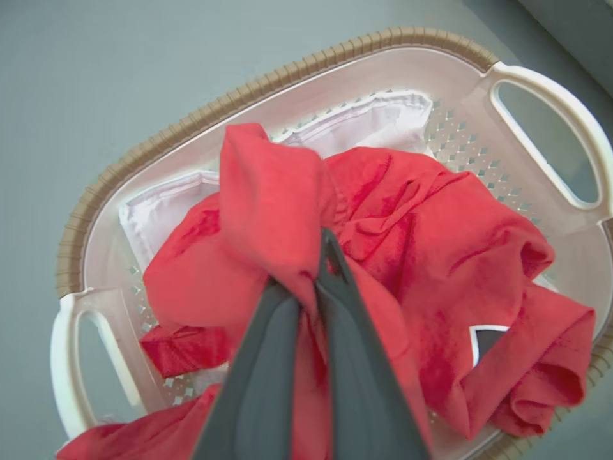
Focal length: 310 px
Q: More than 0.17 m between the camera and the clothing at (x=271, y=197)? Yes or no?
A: no
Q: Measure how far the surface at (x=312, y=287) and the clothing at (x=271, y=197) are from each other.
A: 0.029 m
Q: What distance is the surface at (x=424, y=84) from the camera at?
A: 0.226 m
